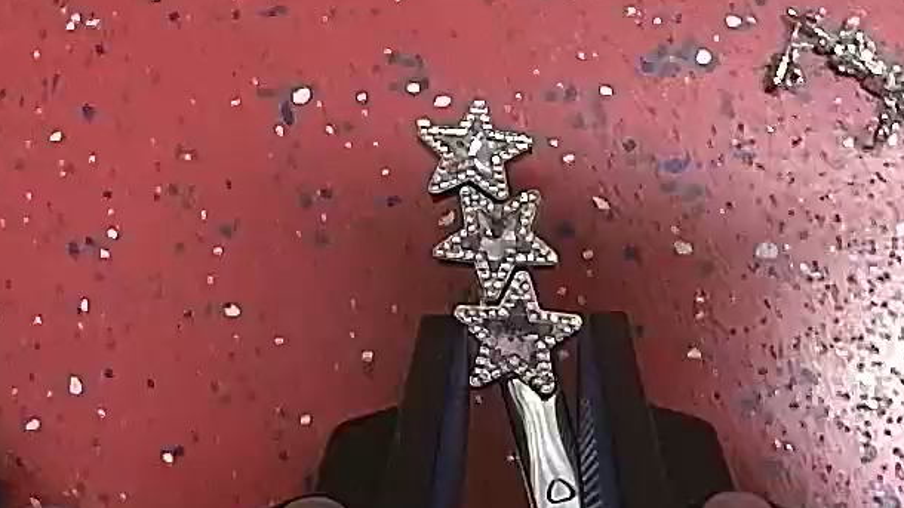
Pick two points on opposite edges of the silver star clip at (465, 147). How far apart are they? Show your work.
Real span ≈ 1.5 cm
Opposite edges: (425, 143), (519, 154)
Apparent span = √((519 − 425)² + (154 − 143)²) = 95 px
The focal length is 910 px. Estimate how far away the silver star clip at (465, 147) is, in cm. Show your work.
Distance = focal length × real span ÷ apparent span = 910 × 1.5 ÷ 95 = 14.4 cm
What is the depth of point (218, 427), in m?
0.18
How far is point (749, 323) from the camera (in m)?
0.16
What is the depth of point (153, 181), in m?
0.19
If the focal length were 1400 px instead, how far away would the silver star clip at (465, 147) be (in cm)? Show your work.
Distance = focal length × real span ÷ apparent span = 1400 × 1.5 ÷ 95 = 22.1 cm
